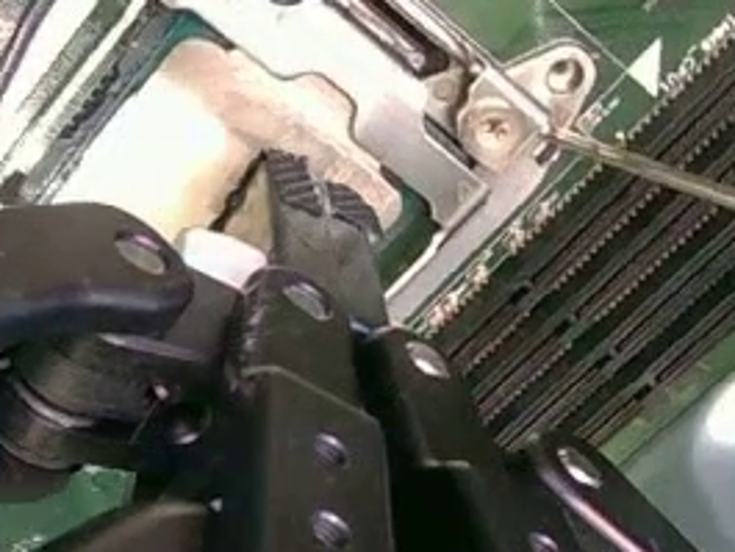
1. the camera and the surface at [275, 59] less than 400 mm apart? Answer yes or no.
Yes.
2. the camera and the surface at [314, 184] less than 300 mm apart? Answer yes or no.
Yes.
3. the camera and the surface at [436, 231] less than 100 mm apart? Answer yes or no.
No.
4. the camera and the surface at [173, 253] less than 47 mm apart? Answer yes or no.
No.
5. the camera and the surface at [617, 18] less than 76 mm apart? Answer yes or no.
No.
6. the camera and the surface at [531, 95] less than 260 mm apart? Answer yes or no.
Yes.
